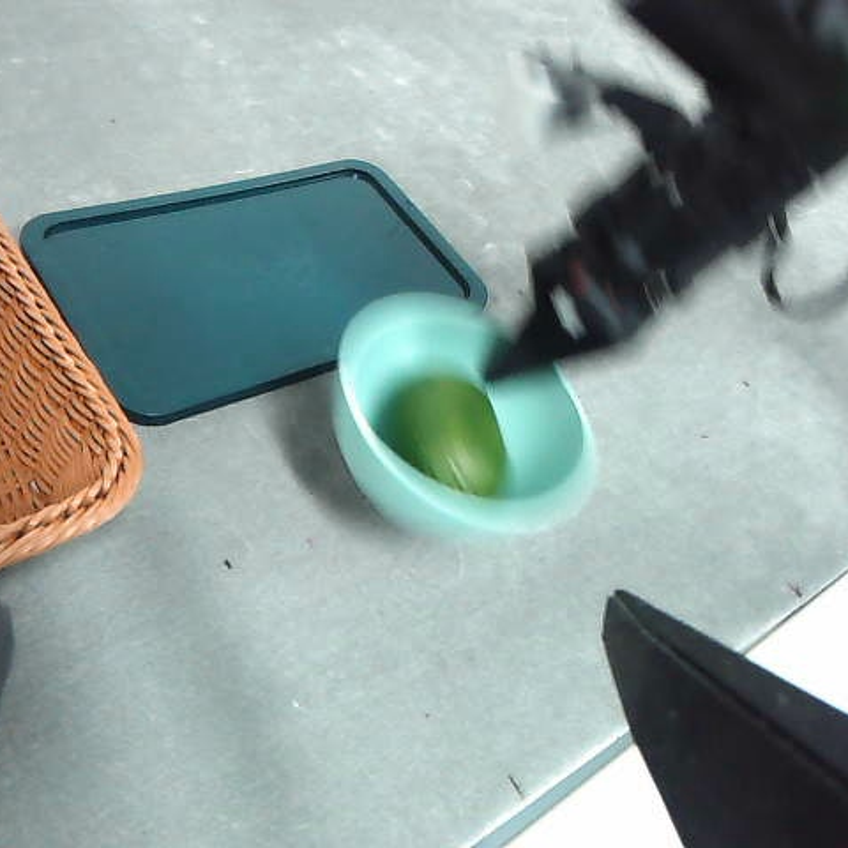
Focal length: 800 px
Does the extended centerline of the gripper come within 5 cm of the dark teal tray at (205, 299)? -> No
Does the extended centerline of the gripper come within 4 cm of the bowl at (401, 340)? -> No
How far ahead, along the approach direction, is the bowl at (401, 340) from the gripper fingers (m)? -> The bowl at (401, 340): 0.293 m.
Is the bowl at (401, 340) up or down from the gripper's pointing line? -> Go down.
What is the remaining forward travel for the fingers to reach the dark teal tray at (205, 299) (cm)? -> 36.7 cm more.
